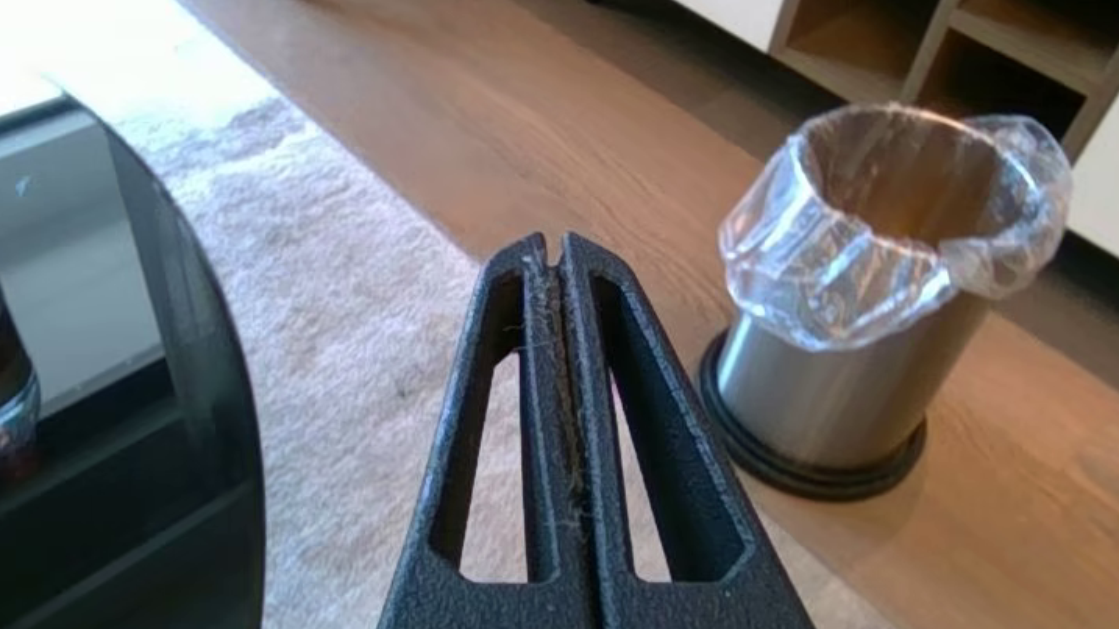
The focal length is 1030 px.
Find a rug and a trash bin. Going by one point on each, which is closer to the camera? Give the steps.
Rug: pixel (344, 275), depth ≈ 114.3 cm
Trash bin: pixel (946, 194), depth ≈ 90.3 cm
Comparison: 90.3 < 114.3
Closer to the camera: trash bin
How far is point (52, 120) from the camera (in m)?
0.602
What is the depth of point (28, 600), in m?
0.396
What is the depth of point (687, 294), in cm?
116.9
